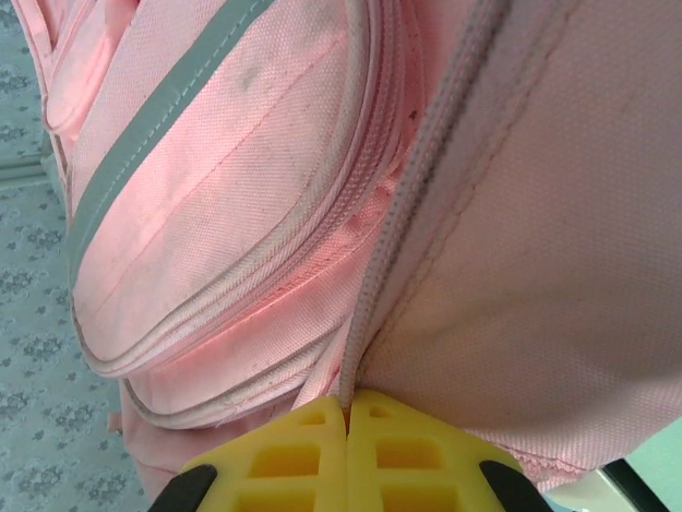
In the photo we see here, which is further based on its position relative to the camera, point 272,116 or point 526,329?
point 272,116

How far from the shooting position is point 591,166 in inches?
2.80

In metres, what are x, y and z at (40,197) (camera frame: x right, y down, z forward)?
(-0.517, -0.102, 0.726)

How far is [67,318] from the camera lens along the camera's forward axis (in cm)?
67.9

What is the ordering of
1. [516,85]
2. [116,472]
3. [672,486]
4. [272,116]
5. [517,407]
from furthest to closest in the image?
[116,472] → [672,486] → [272,116] → [517,407] → [516,85]

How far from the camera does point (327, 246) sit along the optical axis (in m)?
0.112

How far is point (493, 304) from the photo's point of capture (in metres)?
0.087

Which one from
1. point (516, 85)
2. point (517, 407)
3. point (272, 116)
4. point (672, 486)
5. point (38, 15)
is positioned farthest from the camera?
point (38, 15)

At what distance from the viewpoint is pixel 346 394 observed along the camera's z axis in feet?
0.291

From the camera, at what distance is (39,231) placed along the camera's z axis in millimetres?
705

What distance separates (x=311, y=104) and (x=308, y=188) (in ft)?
0.068

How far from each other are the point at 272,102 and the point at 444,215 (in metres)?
0.060

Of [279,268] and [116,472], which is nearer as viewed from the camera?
[279,268]

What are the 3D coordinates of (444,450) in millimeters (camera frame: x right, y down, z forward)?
(17, 31, 68)

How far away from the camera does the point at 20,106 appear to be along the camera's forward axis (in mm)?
609

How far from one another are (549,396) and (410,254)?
4.2cm

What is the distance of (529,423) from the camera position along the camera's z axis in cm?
9.0

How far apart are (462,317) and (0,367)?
0.745 metres

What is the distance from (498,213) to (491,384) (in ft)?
0.122

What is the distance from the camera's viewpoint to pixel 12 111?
610 mm

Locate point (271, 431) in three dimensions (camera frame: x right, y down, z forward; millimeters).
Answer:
(-12, 31, 75)

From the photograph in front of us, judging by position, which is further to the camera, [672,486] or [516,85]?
[672,486]

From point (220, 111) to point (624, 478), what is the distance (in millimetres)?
191
